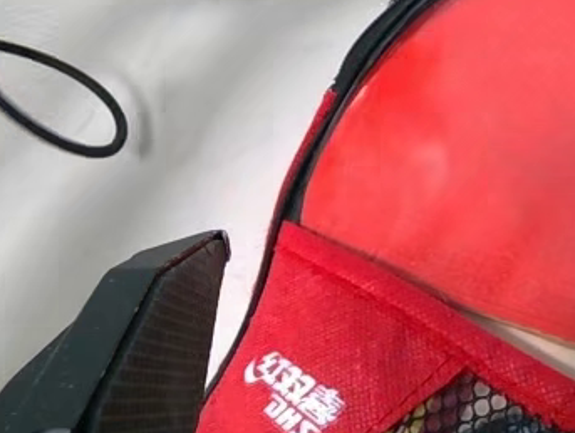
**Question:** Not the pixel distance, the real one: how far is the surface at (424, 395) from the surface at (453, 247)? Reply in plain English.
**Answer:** The segment joining the surface at (424, 395) and the surface at (453, 247) has a length of 4.3 cm.

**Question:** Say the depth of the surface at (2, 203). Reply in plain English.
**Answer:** The surface at (2, 203) lies at roughly 37.2 cm from the camera.

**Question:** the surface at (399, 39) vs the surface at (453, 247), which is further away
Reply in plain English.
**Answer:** Measured from the camera, the farther of the surface at (399, 39) and the surface at (453, 247) is the surface at (399, 39).

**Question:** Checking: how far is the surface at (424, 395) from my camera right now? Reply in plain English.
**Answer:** The surface at (424, 395) sits 15.6 cm from the camera.

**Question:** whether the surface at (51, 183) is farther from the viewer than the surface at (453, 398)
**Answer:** yes

